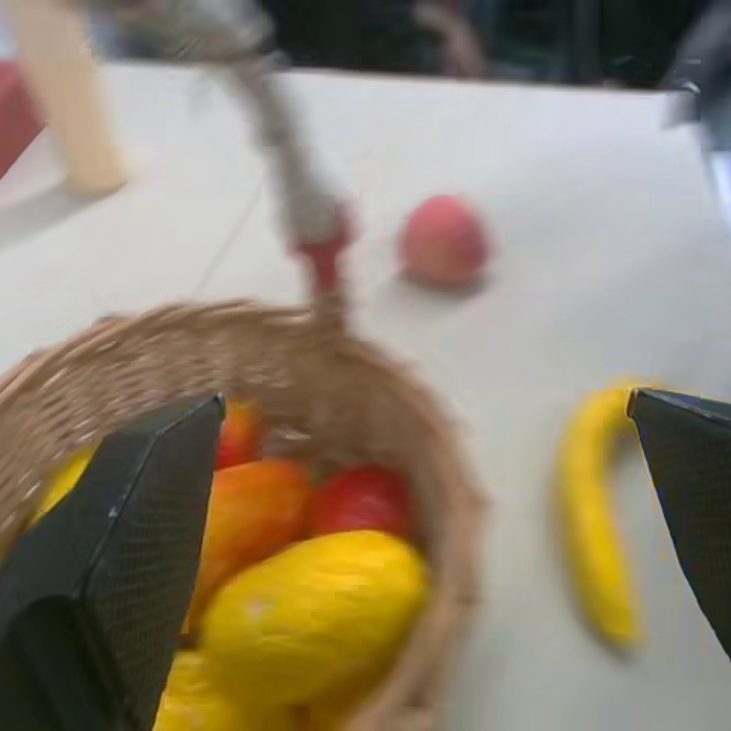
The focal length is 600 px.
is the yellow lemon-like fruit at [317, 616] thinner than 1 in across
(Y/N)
N
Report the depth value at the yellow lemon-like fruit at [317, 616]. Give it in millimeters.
Approx. 184 mm
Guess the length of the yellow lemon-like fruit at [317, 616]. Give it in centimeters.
Approx. 7.5 cm
